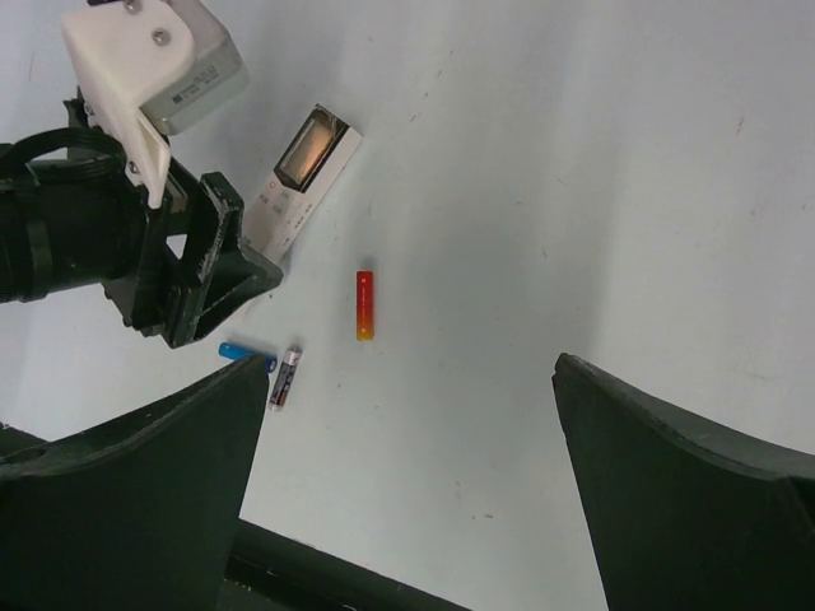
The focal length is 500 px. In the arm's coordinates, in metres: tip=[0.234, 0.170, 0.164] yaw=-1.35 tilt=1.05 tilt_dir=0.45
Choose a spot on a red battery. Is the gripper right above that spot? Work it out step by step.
Red battery: at (363, 276)
Spot straight below the gripper: (504, 365)
Offset right in the picture ≈ -0.084 m
Offset up in the picture ≈ 0.055 m
Picture right, in the arm's axes = (cos(yaw), sin(yaw)) = (cos(-1.35), sin(-1.35)) = (0.219, -0.976)
Picture up, in the arm's axes = (-sin(yaw), cos(yaw)) = (0.976, 0.219)
Move = offset right * picture right + offset up * picture up = -0.084 * (0.219, -0.976) + 0.055 * (0.976, 0.219) = (0.035, 0.094) m
New position = tip + move = (0.234, 0.170) + (0.035, 0.094) = (0.269, 0.264) m
Distance to move = sqrt(0.035^2 + 0.094^2) = 0.100 m
Lined up (within 0.02 m)? 0.100 >= 0.02, so no
